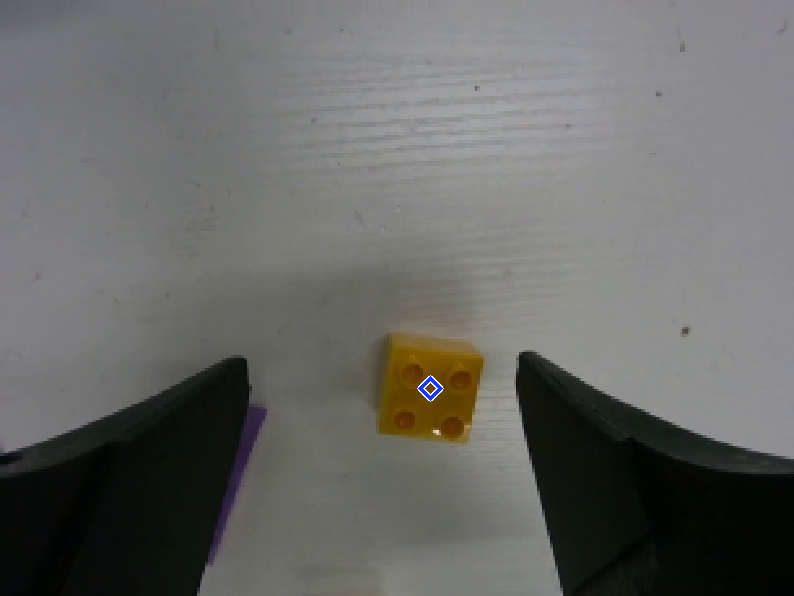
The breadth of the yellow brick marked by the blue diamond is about 3.3 centimeters.
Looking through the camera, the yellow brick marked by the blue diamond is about 16.3 centimeters away.
